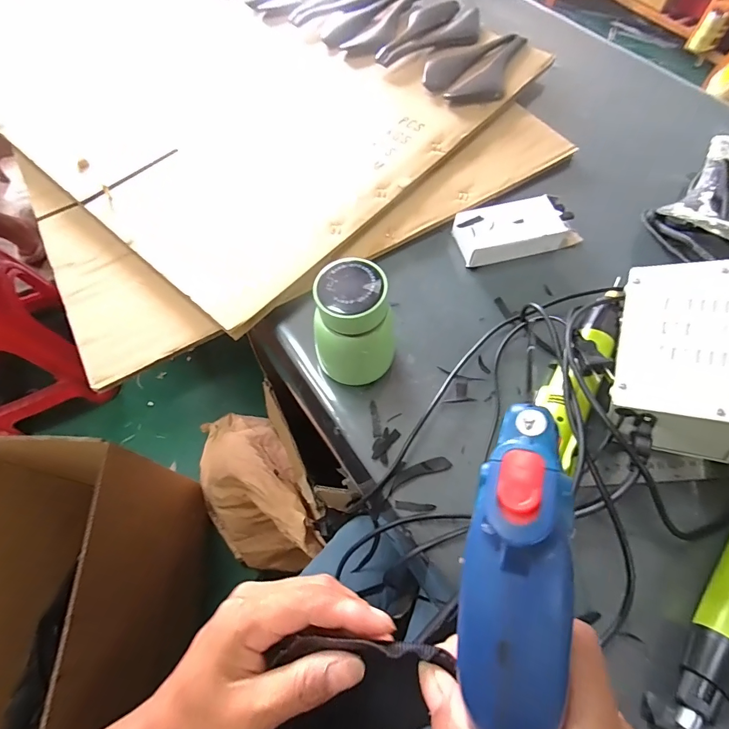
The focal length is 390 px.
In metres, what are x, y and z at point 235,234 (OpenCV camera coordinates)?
(-0.175, -0.176, 0.532)

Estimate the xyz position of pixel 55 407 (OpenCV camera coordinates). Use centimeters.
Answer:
(-101.2, 13.9, 128.6)

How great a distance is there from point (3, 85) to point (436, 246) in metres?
0.783

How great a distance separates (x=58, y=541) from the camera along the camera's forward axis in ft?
3.063

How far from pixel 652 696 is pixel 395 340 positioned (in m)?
0.372

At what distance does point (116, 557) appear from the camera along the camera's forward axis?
0.841 meters

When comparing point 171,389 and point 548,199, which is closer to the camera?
point 548,199

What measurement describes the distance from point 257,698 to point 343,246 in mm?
417

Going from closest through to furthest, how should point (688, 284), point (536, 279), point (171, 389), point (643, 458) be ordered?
point (643, 458)
point (688, 284)
point (536, 279)
point (171, 389)

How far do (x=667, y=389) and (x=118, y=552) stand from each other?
1008 millimetres

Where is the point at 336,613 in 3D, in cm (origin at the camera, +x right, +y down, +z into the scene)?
(-1.3, 12.1, 19.2)

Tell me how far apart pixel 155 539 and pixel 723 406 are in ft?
3.467

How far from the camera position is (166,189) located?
53.9cm

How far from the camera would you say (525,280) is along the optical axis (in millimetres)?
478

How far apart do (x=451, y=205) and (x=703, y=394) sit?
0.350m

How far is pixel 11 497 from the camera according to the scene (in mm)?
824

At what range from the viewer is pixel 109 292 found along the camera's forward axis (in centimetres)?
47.0

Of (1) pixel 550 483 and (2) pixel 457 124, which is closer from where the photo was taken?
(1) pixel 550 483

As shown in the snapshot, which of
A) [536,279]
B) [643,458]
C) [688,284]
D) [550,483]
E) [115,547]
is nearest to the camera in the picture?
[550,483]

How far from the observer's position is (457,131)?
0.568 m

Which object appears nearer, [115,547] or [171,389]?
[115,547]

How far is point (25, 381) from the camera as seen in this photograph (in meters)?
1.410

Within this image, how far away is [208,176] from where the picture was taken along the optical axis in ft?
1.821
